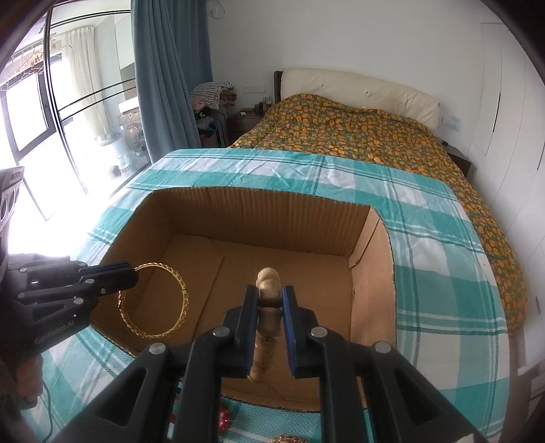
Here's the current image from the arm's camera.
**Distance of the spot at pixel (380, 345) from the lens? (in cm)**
6.3 cm

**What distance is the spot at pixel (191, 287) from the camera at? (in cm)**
25.5 cm

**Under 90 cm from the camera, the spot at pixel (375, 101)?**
No

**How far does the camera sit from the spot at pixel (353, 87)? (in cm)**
149.6 cm

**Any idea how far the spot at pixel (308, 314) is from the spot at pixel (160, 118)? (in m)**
1.794 m

